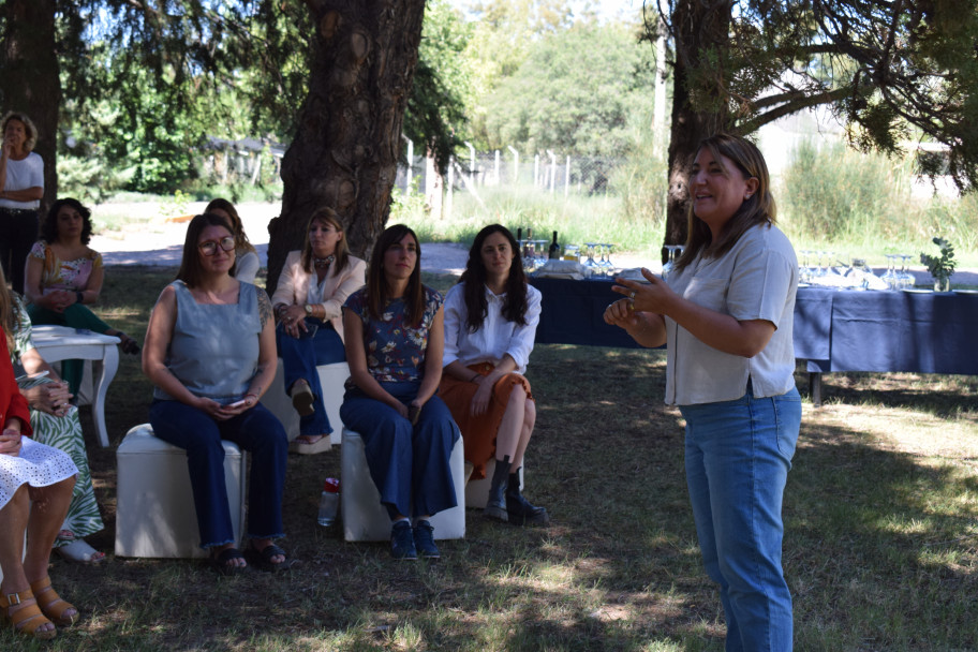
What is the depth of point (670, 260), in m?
7.352
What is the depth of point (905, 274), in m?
6.922
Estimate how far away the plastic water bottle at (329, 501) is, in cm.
432.8
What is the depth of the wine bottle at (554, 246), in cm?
803.1
